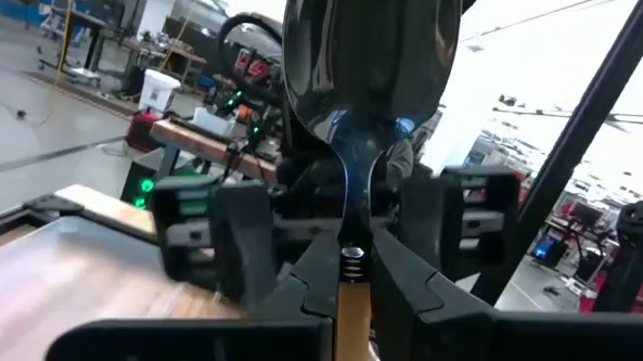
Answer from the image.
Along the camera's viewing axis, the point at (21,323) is 14 inches out.
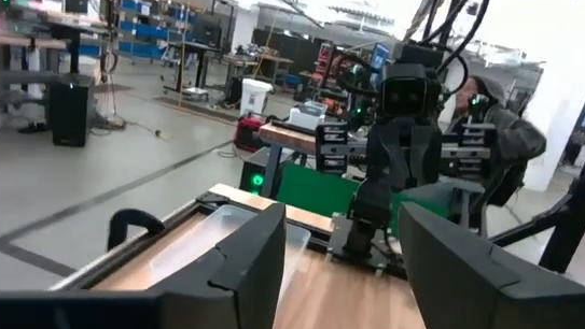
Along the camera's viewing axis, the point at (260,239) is 3 inches out.
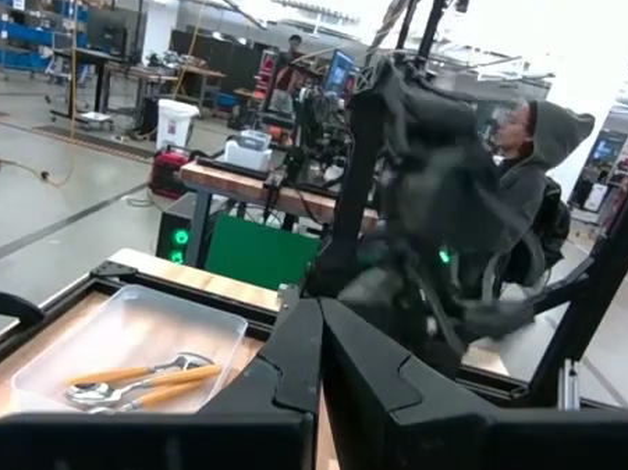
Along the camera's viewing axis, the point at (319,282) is 27 inches out.
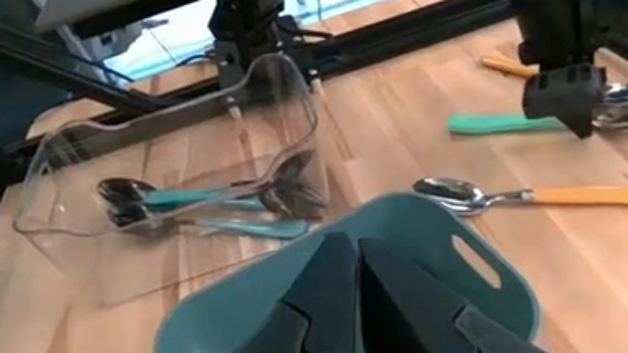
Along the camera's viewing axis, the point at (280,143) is 23 inches out.
